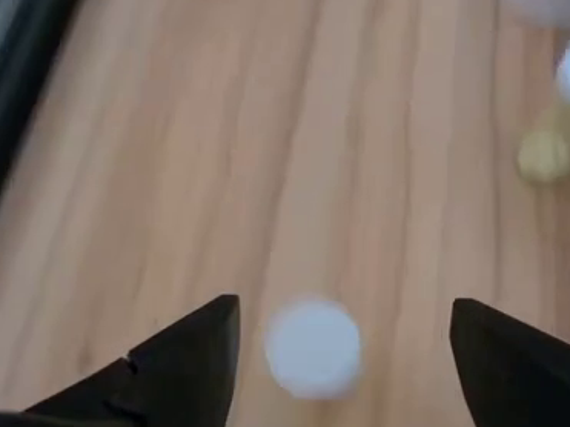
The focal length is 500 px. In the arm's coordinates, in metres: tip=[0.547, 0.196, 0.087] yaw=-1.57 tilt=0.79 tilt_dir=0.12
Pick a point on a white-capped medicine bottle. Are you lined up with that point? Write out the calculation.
White-capped medicine bottle: at (312, 346)
Spot straight below the gripper: (361, 351)
Error right in the image ≈ -0.013 m
Error up in the image ≈ 0.001 m
Image right, in the arm's axes = (cos(yaw), sin(yaw)) = (cos(-1.57), sin(-1.57)) = (0.001, -1.000)
Image up, in the arm's axes = (-sin(yaw), cos(yaw)) = (1.000, 0.001)
Move = error right × image right + error up × image up = -0.013 × (0.001, -1.000) + 0.001 × (1.000, 0.001) = (0.001, 0.013) m
Target = tip + move = (0.547, 0.196) + (0.001, 0.013) = (0.548, 0.209) m
Length of the move = √(0.001² + 0.013²) = 0.013 m
Lined up (within 0.02 m)? 0.013 < 0.02, so yes
